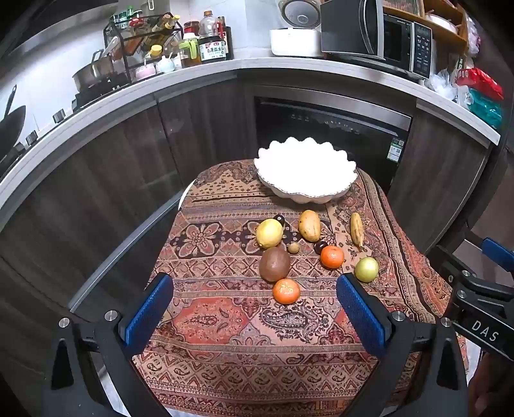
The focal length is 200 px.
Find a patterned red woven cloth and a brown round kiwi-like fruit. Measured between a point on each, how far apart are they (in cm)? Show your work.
Patterned red woven cloth: at (225, 321), depth ≈ 30.7 cm
Brown round kiwi-like fruit: at (275, 264), depth ≈ 33.5 cm
Difference in the image plane ≈ 13.1 cm
Depth difference = 33.5 - 30.7 = 2.8 cm
Distance = √(difference in the image plane² + depth difference²) = √(13.1² + 2.8²) = 13.4 cm
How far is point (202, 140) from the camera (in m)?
0.636
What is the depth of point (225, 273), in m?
0.371
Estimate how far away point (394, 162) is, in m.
0.543
